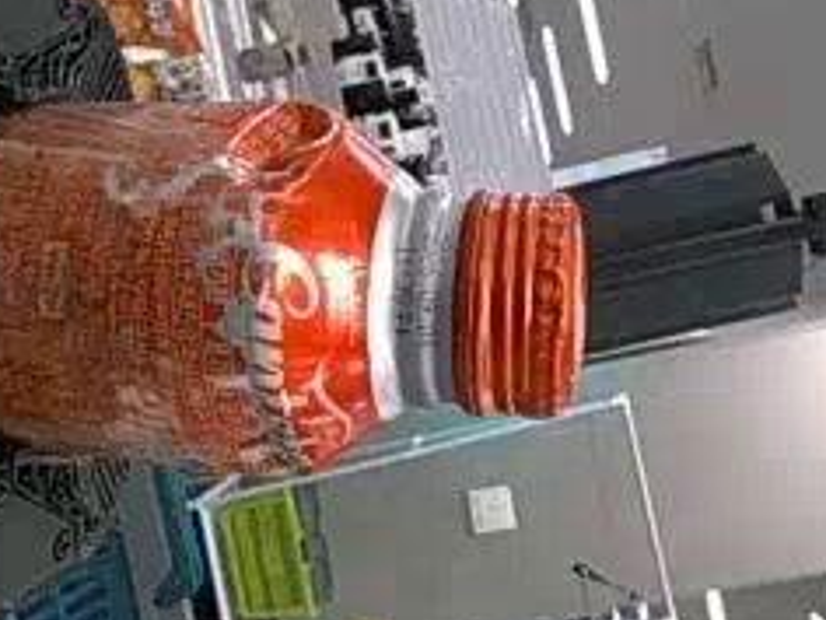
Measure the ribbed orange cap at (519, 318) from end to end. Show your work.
Real size ≈ 4.0 cm
Edges: (519, 194), (519, 415)
Size in pixels = 415 - 194 = 221 px
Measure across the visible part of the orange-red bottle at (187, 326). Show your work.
Real size ≈ 6.2 cm
Edges: (187, 110), (187, 457)
Size in pixels = 457 - 110 = 347 px
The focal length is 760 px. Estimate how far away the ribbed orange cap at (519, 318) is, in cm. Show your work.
Distance = focal length * real size / size in pixels = 760 * 4.0 / 221 = 13.8 cm
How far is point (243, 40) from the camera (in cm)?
148.0
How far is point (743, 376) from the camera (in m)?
2.107
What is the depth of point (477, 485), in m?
2.189
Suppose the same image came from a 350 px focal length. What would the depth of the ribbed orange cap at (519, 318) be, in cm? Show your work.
Distance = focal length * real size / size in pixels = 350 * 4.0 / 221 = 6.3 cm
